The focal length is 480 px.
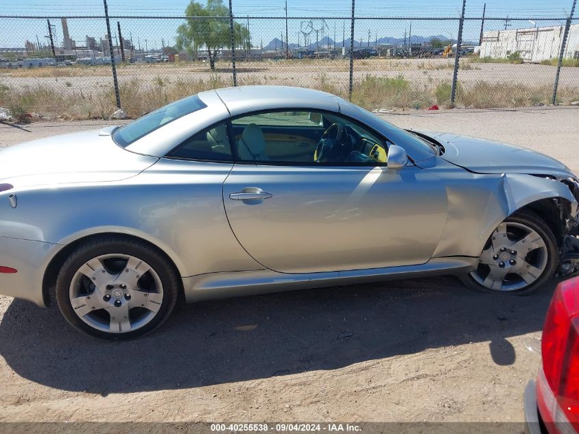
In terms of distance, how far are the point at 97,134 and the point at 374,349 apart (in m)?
2.73

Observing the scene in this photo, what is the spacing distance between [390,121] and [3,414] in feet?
32.1

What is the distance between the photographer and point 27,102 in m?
11.8

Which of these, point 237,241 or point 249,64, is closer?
point 237,241

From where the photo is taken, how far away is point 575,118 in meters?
11.6

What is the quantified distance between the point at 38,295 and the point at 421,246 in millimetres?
2599

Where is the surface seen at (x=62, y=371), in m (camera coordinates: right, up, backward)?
(-1.41, -0.96, -2.96)

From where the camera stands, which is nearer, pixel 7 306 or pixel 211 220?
pixel 211 220

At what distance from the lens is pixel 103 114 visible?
1130cm

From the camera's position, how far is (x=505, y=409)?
264 cm

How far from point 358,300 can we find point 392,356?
72cm

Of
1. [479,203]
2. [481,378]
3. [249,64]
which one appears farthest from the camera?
[249,64]

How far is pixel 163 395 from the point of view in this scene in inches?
109

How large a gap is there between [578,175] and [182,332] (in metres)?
5.91

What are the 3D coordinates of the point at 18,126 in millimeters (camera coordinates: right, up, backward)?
(-5886, 1970, -10417)

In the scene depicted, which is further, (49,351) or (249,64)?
(249,64)

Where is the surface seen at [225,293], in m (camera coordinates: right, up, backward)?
(-0.44, -0.53, -3.29)

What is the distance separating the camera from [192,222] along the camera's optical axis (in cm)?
304

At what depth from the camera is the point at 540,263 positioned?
3.76 metres

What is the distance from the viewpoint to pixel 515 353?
311cm

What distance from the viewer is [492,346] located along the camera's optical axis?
319 cm

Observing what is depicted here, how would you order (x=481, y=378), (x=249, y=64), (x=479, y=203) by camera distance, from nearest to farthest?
(x=481, y=378), (x=479, y=203), (x=249, y=64)

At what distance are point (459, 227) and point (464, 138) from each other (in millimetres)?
1244
